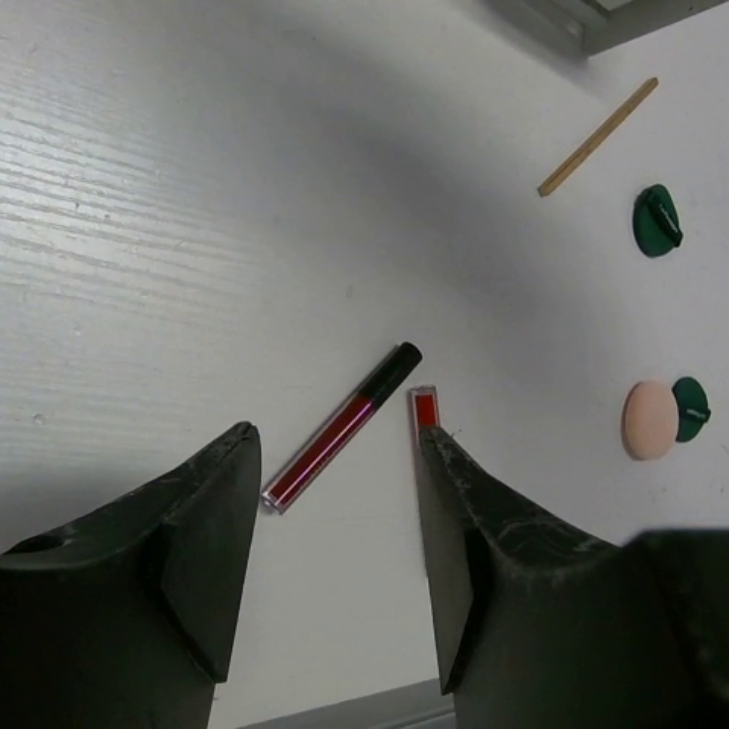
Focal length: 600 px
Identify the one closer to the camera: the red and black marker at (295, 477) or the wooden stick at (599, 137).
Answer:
the red and black marker
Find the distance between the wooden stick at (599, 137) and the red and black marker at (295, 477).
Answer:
11.8 inches
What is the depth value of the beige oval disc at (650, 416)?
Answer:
17.0 inches
